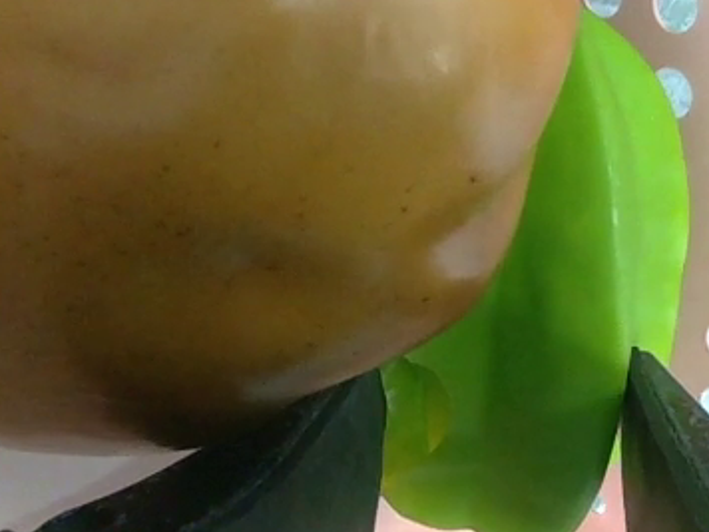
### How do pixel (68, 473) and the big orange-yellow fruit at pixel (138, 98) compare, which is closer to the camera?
the big orange-yellow fruit at pixel (138, 98)

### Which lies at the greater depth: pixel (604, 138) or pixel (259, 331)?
pixel (604, 138)

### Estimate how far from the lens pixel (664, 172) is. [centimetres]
approximately 12.6cm

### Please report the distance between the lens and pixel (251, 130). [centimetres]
approximately 7.9cm

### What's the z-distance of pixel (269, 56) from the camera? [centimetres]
approximately 7.6cm

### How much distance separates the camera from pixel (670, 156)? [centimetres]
approximately 12.7cm

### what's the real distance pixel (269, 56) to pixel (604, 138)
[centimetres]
approximately 5.6cm

